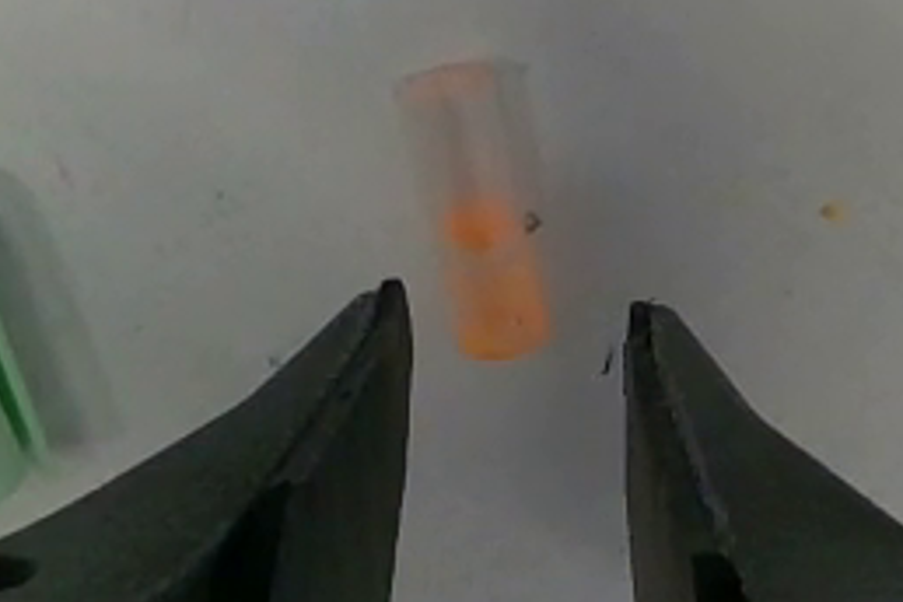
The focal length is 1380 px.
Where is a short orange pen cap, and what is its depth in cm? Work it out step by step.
Location: (463, 113)
Edge pixels: (456, 66), (514, 354)
Size in pixels = √((514 - 456)² + (354 - 66)²) = 294 px
Actual size ≈ 4.0 cm
Distance from the camera = focal length × actual size / size in pixels = 1380 × 4.0 / 294 = 18.8 cm
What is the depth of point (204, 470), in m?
0.095
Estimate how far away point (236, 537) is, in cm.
8.3
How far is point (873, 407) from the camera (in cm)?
21.1
